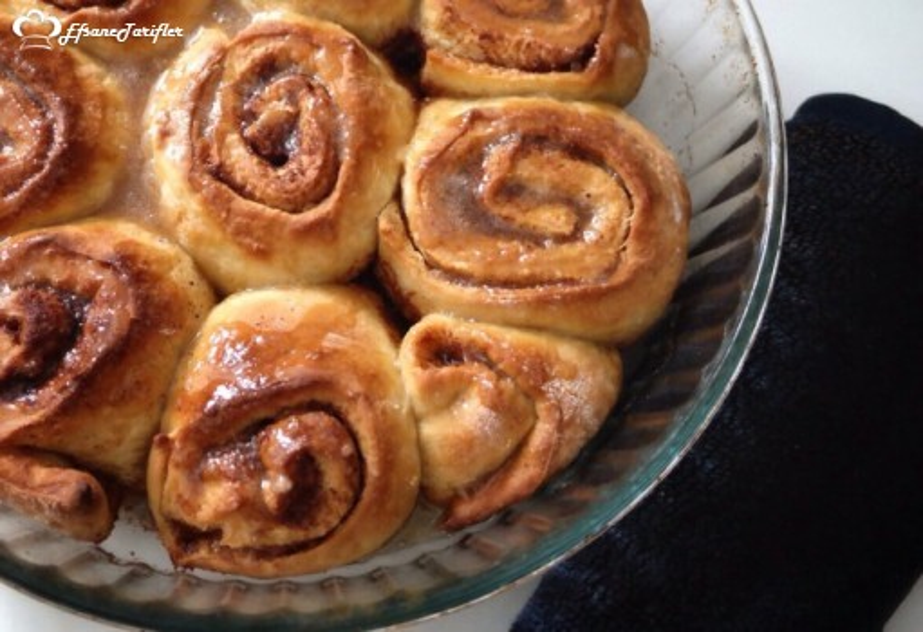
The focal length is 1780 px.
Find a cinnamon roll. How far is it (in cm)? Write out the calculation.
Position in the image: (537, 217)
Opposite edges: (385, 210), (685, 232)
Size in pixels = √((685 − 385)² + (232 − 210)²) = 301 px
Actual size ≈ 8.2 cm
Distance from the camera = focal length × actual size / size in pixels = 1780 × 8.2 / 301 = 48.5 cm
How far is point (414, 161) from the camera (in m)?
0.49
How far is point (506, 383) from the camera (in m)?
0.47
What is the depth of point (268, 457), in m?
0.46
